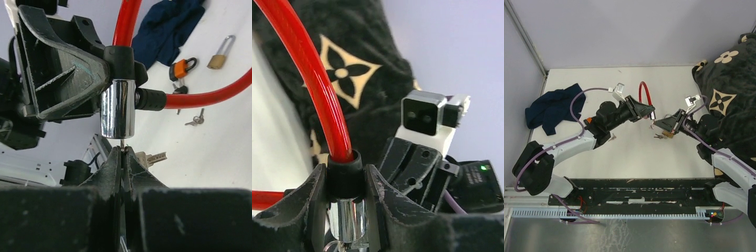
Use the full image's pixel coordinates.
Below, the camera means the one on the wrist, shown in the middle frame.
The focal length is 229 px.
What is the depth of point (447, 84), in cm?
61.1
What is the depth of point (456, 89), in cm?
60.7
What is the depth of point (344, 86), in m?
0.47
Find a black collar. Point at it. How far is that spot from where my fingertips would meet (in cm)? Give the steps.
Where the fingertips would meet: at (346, 169), depth: about 14.9 cm
Black collar: at (345, 172), depth: about 12.2 cm
Ahead = object depth - fingertip depth = 12.2 - 14.9 = -2.7 cm
Right of the fingertips: about 0.0 cm
Down from the fingertips: about -0.2 cm
Distance = sqrt(ahead^2 + right^2 + down^2) = sqrt((-2.7)^2 + 0.0^2 + (-0.2)^2) = 2.7 cm
